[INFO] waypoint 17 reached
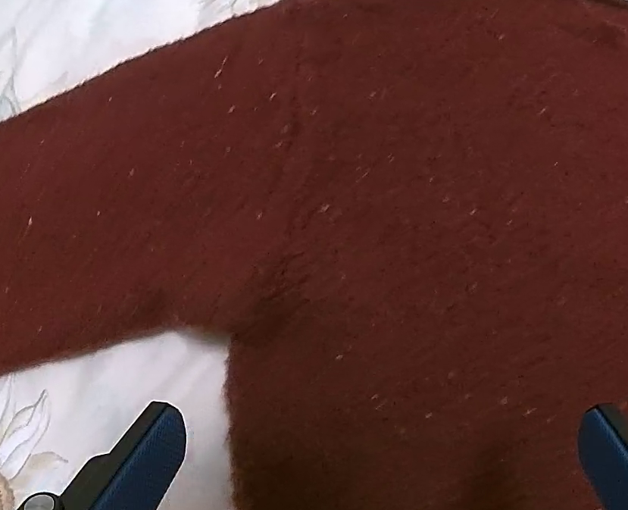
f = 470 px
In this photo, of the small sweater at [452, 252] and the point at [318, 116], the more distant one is the point at [318, 116].
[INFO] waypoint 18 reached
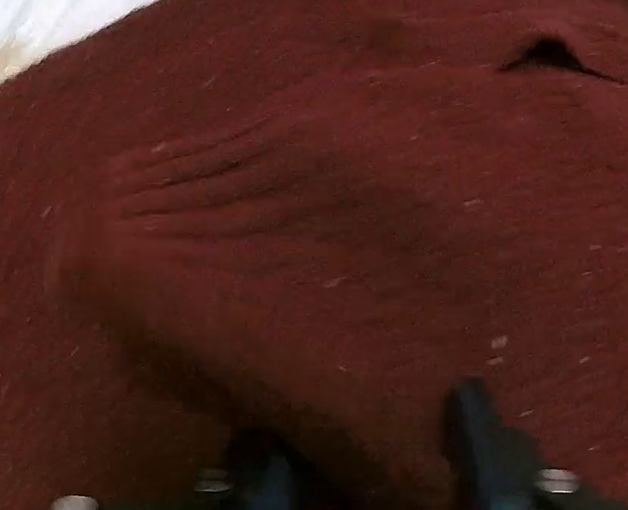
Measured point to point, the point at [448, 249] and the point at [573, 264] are 1.4 inches apart.
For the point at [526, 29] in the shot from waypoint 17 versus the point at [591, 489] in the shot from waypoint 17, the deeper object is the point at [526, 29] in the shot from waypoint 17.
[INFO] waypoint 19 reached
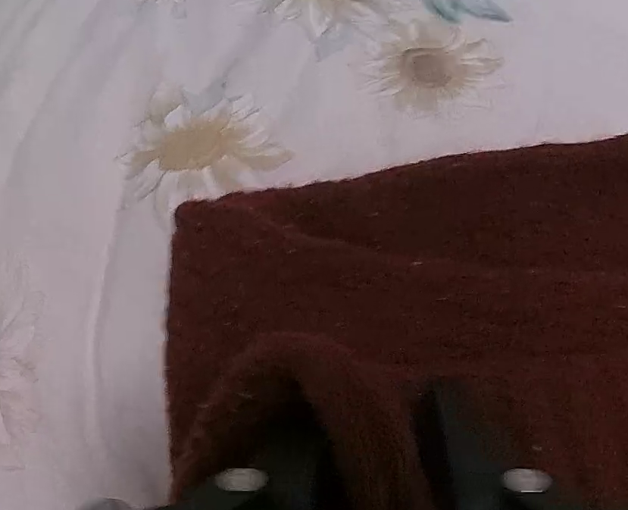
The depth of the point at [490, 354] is 5.1 inches.
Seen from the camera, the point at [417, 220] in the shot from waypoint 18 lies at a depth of 4.6 inches.
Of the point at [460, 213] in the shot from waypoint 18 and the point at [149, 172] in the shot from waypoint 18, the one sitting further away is the point at [149, 172] in the shot from waypoint 18.
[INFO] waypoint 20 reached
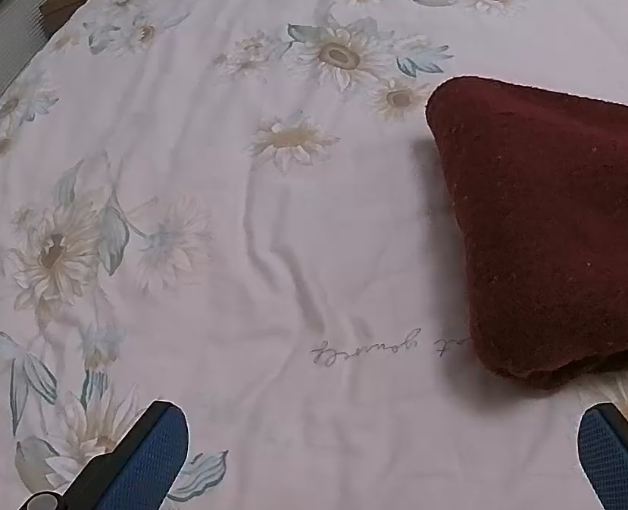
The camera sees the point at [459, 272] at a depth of 12.4 inches.
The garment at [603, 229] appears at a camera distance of 9.3 inches.
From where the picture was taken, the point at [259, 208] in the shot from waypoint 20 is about 15.0 inches away.
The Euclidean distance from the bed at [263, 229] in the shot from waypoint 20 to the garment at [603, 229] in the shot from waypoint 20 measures 9.7 inches.
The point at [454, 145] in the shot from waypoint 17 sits 7.2 inches from the camera.
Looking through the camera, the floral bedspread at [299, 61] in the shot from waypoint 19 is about 8.8 inches away.
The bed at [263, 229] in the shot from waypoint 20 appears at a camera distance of 14.4 inches.
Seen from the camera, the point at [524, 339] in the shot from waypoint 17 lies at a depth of 5.9 inches.
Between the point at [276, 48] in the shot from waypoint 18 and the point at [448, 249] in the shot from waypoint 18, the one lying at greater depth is the point at [276, 48] in the shot from waypoint 18.
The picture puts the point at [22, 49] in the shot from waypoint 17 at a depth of 10.8 inches.
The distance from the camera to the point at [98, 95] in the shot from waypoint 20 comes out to 22.0 inches.
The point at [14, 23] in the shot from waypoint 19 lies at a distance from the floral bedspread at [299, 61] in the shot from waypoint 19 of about 11.6 inches.
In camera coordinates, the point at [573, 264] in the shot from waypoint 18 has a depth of 4.3 inches.
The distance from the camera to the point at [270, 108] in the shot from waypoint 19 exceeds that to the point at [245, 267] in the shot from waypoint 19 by 2.4 inches.
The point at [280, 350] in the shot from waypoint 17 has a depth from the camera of 6.4 inches.
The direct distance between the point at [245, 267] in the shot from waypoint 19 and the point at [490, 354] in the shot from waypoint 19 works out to 3.2 inches.
